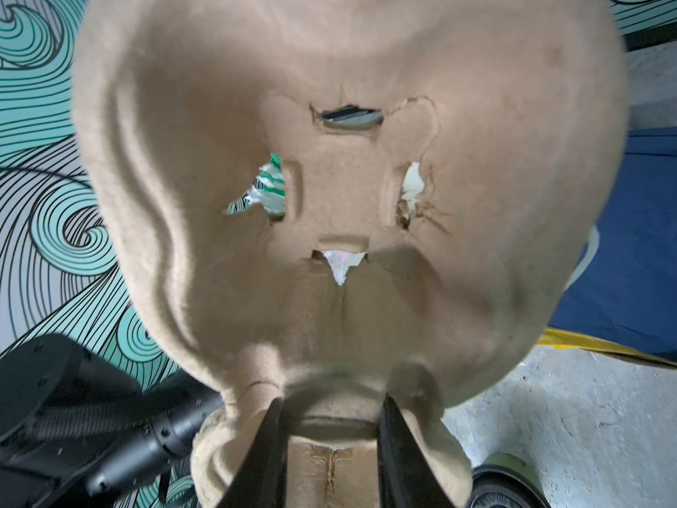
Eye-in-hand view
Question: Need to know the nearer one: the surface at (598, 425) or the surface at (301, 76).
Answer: surface at (301, 76)

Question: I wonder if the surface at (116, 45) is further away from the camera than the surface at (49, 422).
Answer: no

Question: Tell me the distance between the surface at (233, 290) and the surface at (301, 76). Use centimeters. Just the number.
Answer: 5.9

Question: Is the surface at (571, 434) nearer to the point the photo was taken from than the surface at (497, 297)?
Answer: no

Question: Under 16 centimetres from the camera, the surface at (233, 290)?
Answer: yes

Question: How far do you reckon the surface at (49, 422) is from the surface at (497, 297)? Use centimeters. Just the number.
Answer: 20.0

